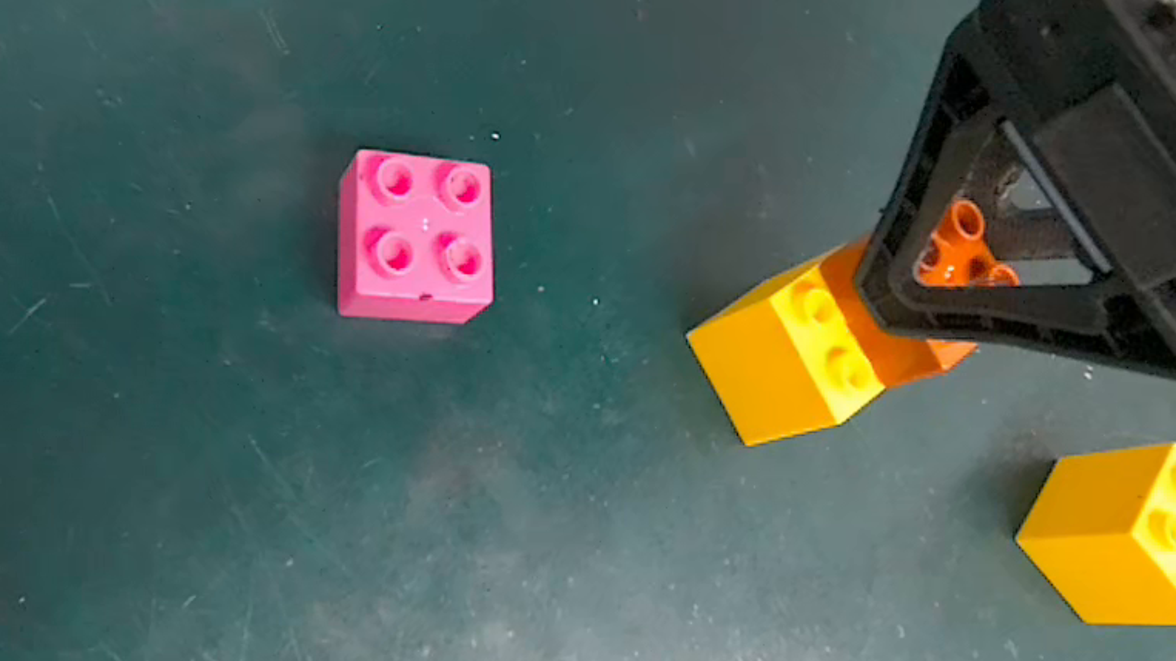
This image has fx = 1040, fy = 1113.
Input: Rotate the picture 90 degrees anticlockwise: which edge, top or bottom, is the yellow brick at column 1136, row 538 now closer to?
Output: top
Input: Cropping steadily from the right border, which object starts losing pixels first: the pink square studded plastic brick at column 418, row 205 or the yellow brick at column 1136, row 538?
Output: the yellow brick
